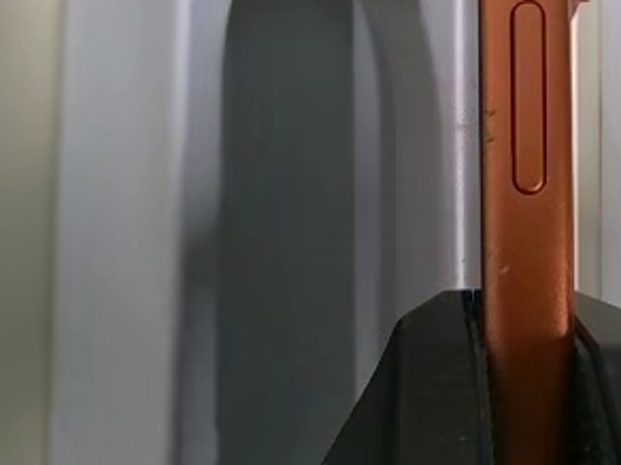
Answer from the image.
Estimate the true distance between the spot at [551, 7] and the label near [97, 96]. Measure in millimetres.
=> not in this picture
